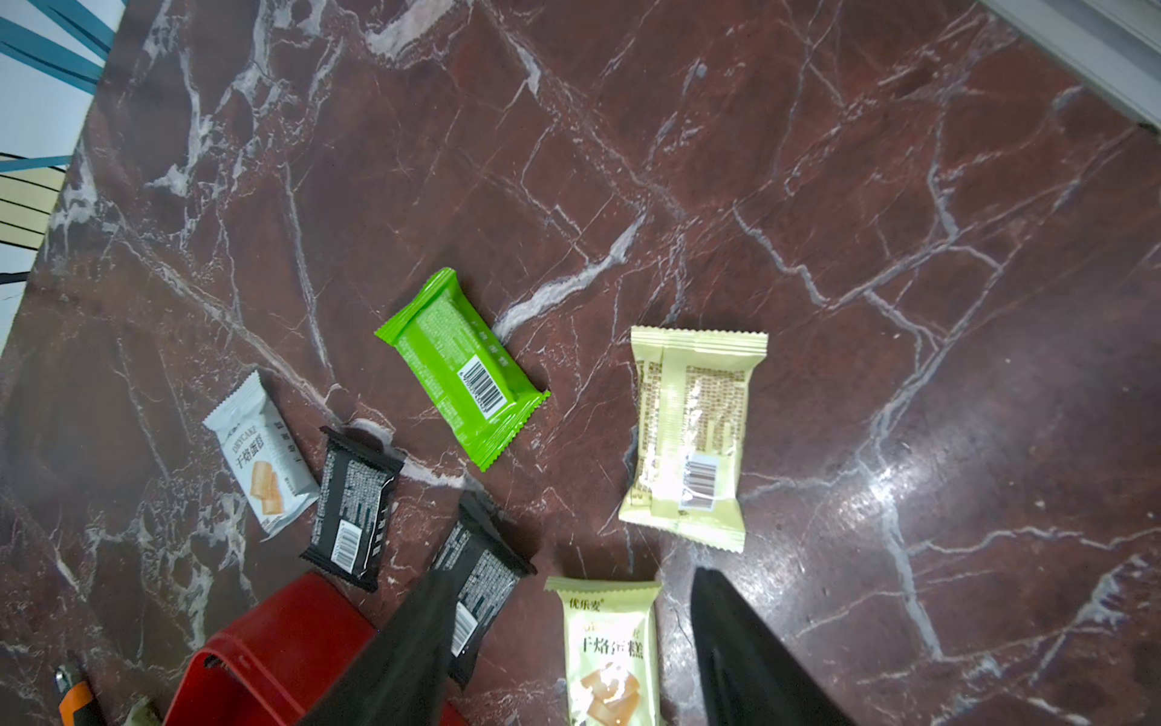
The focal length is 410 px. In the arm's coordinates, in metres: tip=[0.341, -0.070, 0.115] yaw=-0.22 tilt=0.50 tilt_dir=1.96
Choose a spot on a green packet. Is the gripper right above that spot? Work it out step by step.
Green packet: at (485, 397)
Going straight down, the gripper lands at: (633, 468)
Offset right in the image ≈ -0.072 m
Offset up in the image ≈ 0.026 m
Image right, in the arm's axes = (cos(yaw), sin(yaw)) = (cos(-0.22), sin(-0.22)) = (0.976, -0.218)
Image up, in the arm's axes = (-sin(yaw), cos(yaw)) = (0.218, 0.976)
Move = offset right * image right + offset up * image up = -0.072 * (0.976, -0.218) + 0.026 * (0.218, 0.976) = (-0.065, 0.041) m
Goal = tip + move = (0.341, -0.070) + (-0.065, 0.041) = (0.276, -0.029) m
Distance to move = sqrt((-0.065)^2 + 0.041^2) = 0.077 m
Lined up (within 0.02 m)? 0.077 >= 0.02, so no
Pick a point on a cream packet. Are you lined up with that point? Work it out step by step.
Cream packet: at (610, 626)
Going straight down, the gripper lands at: (633, 468)
Offset right in the image ≈ -0.011 m
Offset up in the image ≈ -0.072 m
Image right, in the arm's axes = (cos(yaw), sin(yaw)) = (cos(-0.22), sin(-0.22)) = (0.976, -0.218)
Image up, in the arm's axes = (-sin(yaw), cos(yaw)) = (0.218, 0.976)
Move = offset right * image right + offset up * image up = -0.011 * (0.976, -0.218) + (-0.072) * (0.218, 0.976) = (-0.026, -0.068) m
Goal = tip + move = (0.341, -0.070) + (-0.026, -0.068) = (0.315, -0.138) m
Distance to move = sqrt((-0.026)^2 + (-0.068)^2) = 0.073 m
Lined up (within 0.02 m)? 0.073 >= 0.02, so no
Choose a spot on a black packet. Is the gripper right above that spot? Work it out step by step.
Black packet: at (360, 472)
Going straight down, the gripper lands at: (633, 468)
Offset right in the image ≈ -0.153 m
Offset up in the image ≈ -0.018 m
Image right, in the arm's axes = (cos(yaw), sin(yaw)) = (cos(-0.22), sin(-0.22)) = (0.976, -0.218)
Image up, in the arm's axes = (-sin(yaw), cos(yaw)) = (0.218, 0.976)
Move = offset right * image right + offset up * image up = -0.153 * (0.976, -0.218) + (-0.018) * (0.218, 0.976) = (-0.153, 0.016) m
Goal = tip + move = (0.341, -0.070) + (-0.153, 0.016) = (0.188, -0.054) m
Distance to move = sqrt((-0.153)^2 + 0.016^2) = 0.154 m
Lined up (within 0.02 m)? 0.154 >= 0.02, so no
